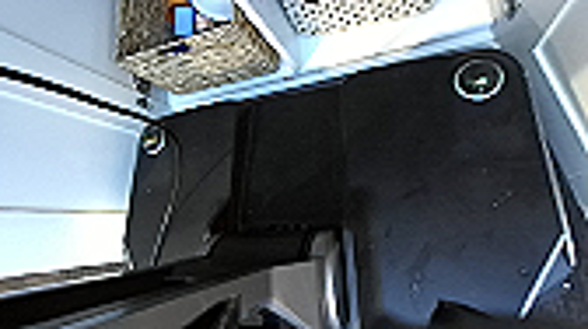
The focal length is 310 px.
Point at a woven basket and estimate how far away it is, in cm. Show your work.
Position in the image: (229, 57)
Edge pixels: (121, 43), (274, 54)
Apparent span = √((274 - 121)² + (54 - 43)²) = 153 px
Real span ≈ 35.6 cm
Distance from the camera = focal length · real span / apparent span = 310 · 35.6 / 153 = 72.1 cm
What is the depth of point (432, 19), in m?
0.625
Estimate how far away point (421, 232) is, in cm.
37.5
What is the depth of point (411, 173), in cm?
39.9
